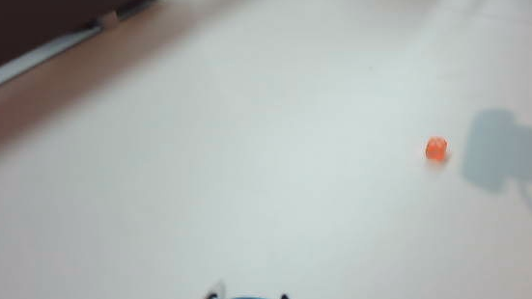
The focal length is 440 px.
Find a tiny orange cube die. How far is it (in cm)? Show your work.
Location: (437, 145)
Edge pixels: (434, 160), (437, 136)
Apparent size = sqrt((437 - 434)^2 + (160 - 136)^2) = 24 px
Real size ≈ 1.7 cm
Depth = focal length * real size / apparent size = 440 * 1.7 / 24 = 31.2 cm
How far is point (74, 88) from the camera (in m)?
0.424
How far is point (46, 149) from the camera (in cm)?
35.5
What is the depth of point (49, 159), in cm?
34.6
